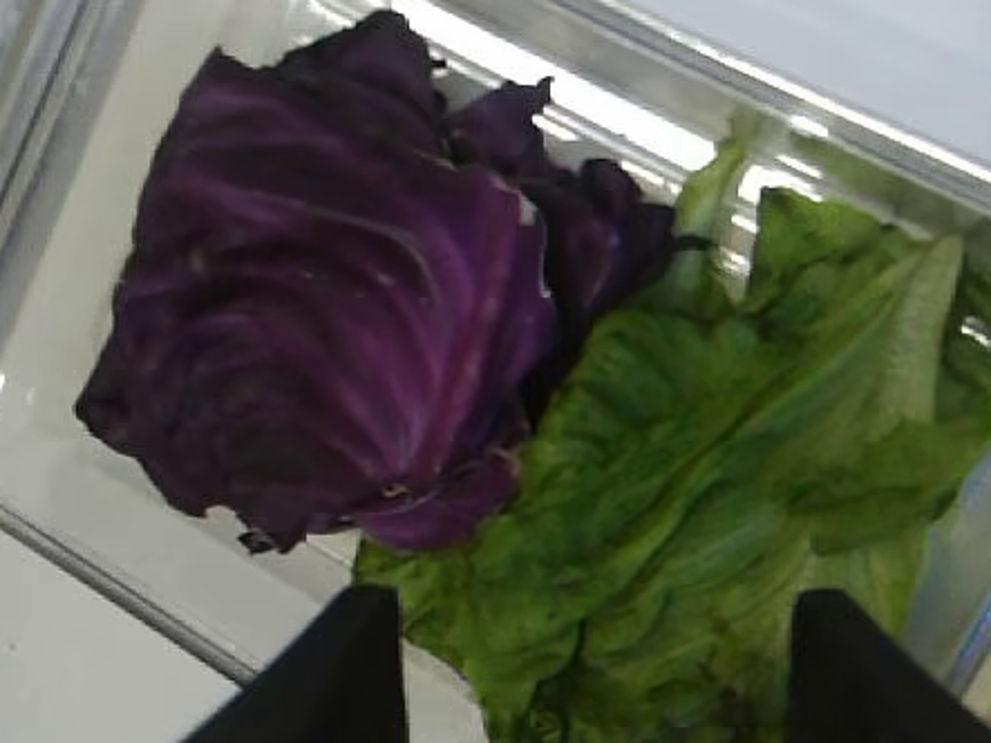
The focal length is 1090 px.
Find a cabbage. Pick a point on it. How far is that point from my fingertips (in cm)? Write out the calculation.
Where the fingertips would meet: at (597, 673), depth ≈ 11.9 cm
Cabbage: at (338, 325), depth ≈ 20.1 cm
Forward = object depth − fingertip depth = 20.1 − 11.9 = 8.2 cm
Right of the fingertips ≈ -4.8 cm
Down from the fingertips ≈ -4.1 cm
Total distance = √(forward² + right² + down²) = √(8.2² + (-4.8)² + (-4.1)²) = 10.3 cm
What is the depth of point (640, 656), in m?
0.203
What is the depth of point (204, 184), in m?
0.201
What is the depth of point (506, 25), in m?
0.229
